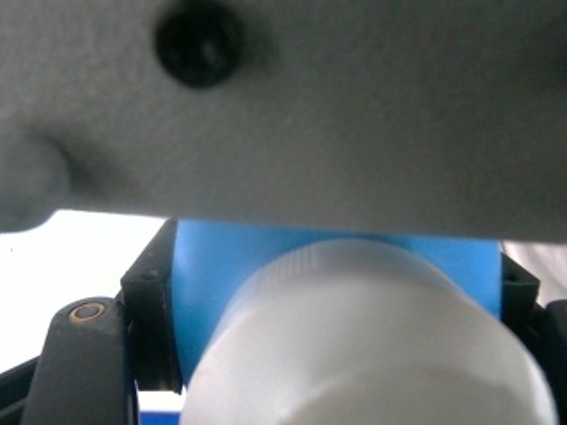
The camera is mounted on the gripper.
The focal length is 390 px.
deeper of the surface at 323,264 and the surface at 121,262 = The surface at 121,262.
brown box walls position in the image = Not in this picture.
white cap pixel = 367,355
